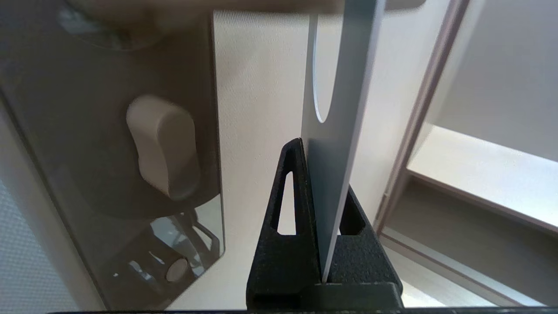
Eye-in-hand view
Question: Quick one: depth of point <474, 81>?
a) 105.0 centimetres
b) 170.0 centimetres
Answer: a) 105.0 centimetres

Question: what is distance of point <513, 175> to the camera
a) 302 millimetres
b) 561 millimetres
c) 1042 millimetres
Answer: c) 1042 millimetres

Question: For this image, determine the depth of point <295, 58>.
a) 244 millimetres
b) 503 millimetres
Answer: a) 244 millimetres

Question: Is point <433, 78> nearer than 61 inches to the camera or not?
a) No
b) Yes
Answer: b) Yes

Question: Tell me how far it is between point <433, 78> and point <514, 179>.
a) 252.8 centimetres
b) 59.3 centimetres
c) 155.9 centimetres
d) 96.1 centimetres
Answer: b) 59.3 centimetres

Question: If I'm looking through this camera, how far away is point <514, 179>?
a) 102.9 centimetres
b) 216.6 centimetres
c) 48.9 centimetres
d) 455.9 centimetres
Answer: a) 102.9 centimetres

